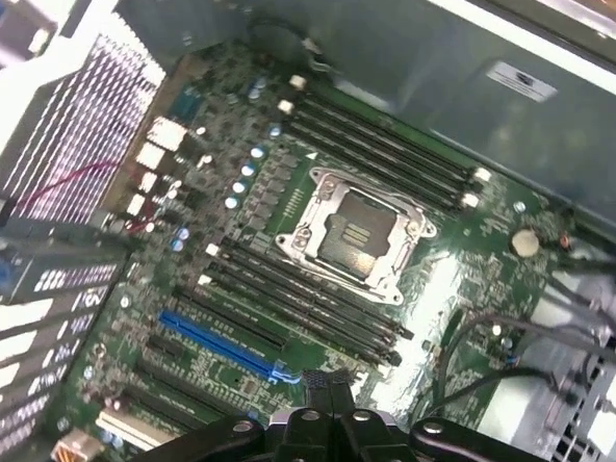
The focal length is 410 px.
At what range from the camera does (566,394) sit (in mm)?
307

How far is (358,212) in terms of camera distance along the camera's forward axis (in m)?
0.301

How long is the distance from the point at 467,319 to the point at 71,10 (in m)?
0.298

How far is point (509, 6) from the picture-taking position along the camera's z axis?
157mm

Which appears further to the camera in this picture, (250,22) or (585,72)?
(250,22)

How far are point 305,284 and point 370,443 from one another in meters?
0.206

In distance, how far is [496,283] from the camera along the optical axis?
301 millimetres

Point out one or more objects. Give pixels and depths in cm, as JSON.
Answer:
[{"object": "socket", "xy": [355, 235], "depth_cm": 30.1}]

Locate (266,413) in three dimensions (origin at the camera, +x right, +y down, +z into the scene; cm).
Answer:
(-3.0, 13.3, 29.6)

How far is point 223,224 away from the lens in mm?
303

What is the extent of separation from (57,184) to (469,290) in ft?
0.897

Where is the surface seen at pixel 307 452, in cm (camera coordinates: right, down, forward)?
(0.0, 4.8, 8.7)

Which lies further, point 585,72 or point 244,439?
point 585,72

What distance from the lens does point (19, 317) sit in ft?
0.686

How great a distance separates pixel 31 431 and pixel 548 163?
15.52 inches

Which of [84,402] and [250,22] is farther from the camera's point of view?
[84,402]

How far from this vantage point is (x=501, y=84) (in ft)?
0.675

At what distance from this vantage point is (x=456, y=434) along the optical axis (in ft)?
0.321
